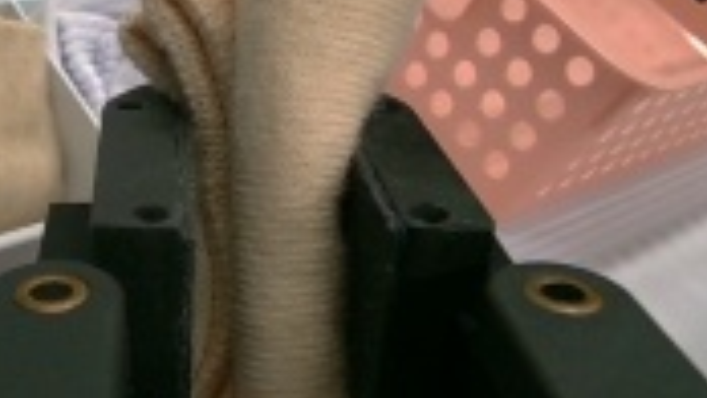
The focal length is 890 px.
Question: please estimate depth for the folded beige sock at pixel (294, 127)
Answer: Around 79 millimetres.

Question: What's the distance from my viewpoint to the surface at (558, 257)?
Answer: Around 350 millimetres.

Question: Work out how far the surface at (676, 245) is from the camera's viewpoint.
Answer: Around 396 millimetres.

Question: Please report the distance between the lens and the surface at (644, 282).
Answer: Around 367 millimetres.

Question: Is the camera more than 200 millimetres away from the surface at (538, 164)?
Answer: Yes.

